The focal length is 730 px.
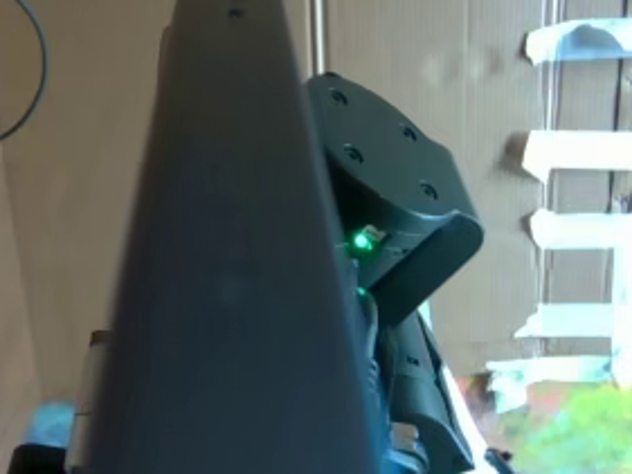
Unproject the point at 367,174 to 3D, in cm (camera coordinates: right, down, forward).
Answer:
(1.3, -1.7, 20.6)

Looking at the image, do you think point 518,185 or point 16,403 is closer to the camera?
point 16,403

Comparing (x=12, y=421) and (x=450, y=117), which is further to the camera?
(x=450, y=117)

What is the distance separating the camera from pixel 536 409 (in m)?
1.177

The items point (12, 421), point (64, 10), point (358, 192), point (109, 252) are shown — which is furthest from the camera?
point (109, 252)

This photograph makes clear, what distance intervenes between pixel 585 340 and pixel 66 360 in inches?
30.18

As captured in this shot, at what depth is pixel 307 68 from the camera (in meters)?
0.995

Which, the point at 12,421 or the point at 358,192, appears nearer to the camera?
the point at 358,192

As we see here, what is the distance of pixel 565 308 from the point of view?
1143mm

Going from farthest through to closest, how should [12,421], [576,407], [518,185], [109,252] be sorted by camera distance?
[576,407], [518,185], [109,252], [12,421]

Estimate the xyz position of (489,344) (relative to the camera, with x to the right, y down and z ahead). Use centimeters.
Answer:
(24.6, 16.0, 113.7)

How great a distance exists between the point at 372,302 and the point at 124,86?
0.807m

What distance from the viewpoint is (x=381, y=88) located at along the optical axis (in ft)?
3.348

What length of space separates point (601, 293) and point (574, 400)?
0.172m

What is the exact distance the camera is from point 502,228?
1.096m

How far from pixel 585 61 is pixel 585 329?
38.0cm

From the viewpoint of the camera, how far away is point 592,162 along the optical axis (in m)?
1.093

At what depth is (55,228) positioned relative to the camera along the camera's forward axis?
99.0 cm

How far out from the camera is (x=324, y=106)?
0.219m

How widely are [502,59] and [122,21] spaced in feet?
1.644

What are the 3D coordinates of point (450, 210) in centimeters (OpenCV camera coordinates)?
(3.7, -0.7, 22.3)

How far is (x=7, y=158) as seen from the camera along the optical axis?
95.8 cm

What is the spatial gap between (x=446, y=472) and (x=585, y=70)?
2.913ft
